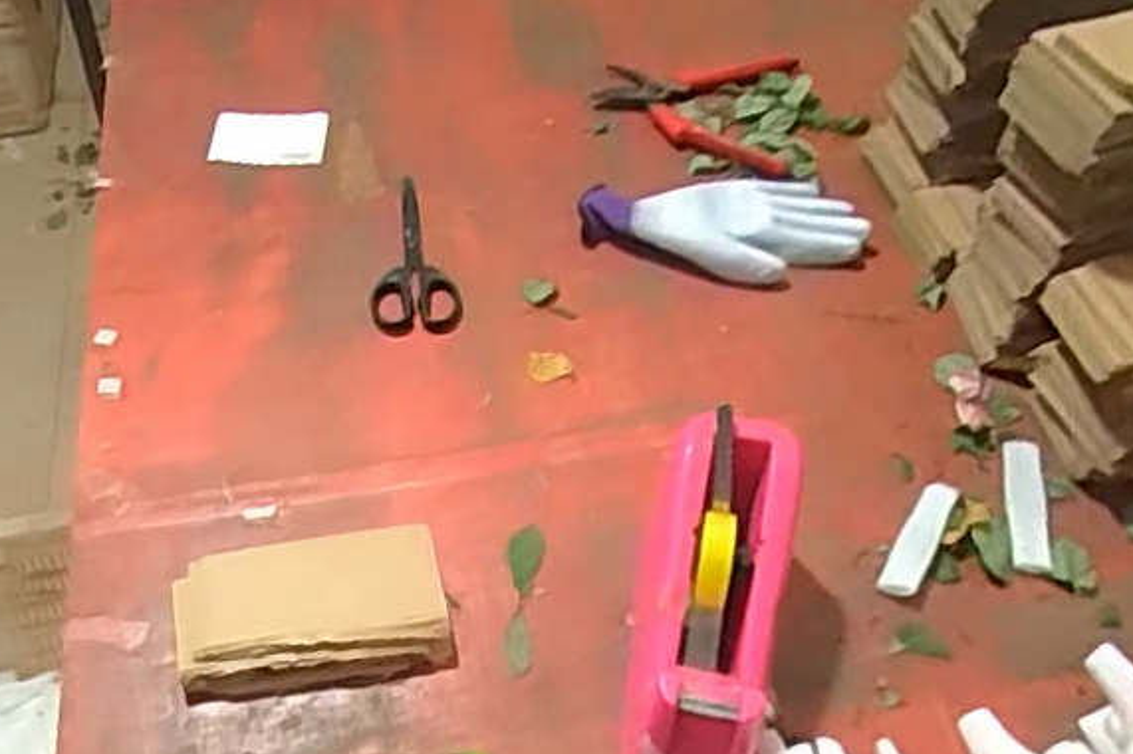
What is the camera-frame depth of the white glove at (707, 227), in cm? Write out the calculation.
Opposite edges: (582, 232), (872, 232)
Real span across the line of sight: about 21.6 cm
Span in the image = 872 - 582 = 290 px
Focal length: about 1180 px
Depth = focal length * real span / span in the image = 1180 * 21.6 / 290 = 87.9 cm
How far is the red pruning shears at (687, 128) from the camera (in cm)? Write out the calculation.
Opposite edges: (591, 96), (792, 176)
Real span across the line of sight: about 18.3 cm
Span in the image = sqrt((792 - 591)^2 + (176 - 96)^2) = 216 px
Depth = focal length * real span / span in the image = 1180 * 18.3 / 216 = 100.0 cm
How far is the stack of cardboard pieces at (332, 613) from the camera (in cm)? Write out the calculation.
Opposite edges: (174, 633), (447, 595)
Real span across the line of sight: about 16.0 cm
Span in the image = sqrt((447 - 174)^2 + (633 - 595)^2) = 276 px
Depth = focal length * real span / span in the image = 1180 * 16.0 / 276 = 68.4 cm
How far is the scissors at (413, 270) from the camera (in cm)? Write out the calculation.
Opposite edges: (402, 179), (461, 321)
Real span across the line of sight: about 11.7 cm
Span in the image = sqrt((461 - 402)^2 + (321 - 179)^2) = 154 px
Depth = focal length * real span / span in the image = 1180 * 11.7 / 154 = 89.6 cm
